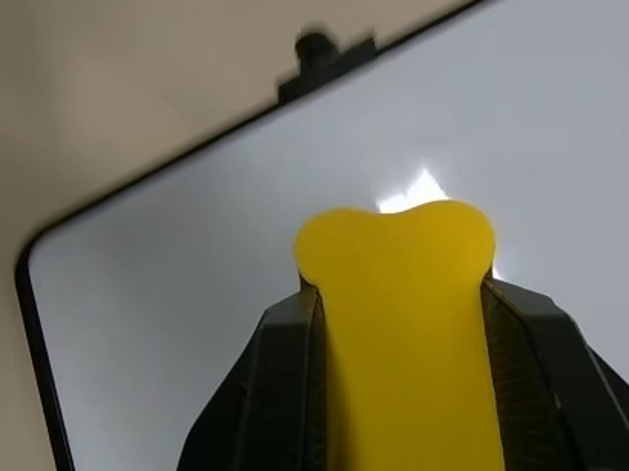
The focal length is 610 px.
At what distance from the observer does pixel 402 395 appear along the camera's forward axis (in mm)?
91

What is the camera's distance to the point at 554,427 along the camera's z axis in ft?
0.21

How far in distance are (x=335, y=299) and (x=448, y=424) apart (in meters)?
0.03

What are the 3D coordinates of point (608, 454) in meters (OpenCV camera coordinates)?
(0.030, 0.023, 0.060)

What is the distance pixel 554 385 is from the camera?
0.07 metres

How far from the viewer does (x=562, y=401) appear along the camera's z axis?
6.5 cm

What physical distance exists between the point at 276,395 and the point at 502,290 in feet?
0.14

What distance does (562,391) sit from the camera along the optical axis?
0.07 meters

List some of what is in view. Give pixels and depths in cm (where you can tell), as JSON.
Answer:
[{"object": "small black knob", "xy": [315, 48]}, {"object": "tan table", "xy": [43, 54]}, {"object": "whiteboard", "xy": [166, 361]}, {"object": "yellow eraser", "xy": [410, 391], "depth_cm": 9.1}]

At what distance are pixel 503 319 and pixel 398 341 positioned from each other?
18 millimetres

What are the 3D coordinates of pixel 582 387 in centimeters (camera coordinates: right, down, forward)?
(3.0, 1.7, 6.6)

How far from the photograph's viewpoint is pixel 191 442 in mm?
68

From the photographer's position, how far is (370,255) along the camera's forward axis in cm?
10.2

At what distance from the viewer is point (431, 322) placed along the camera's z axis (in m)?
0.10
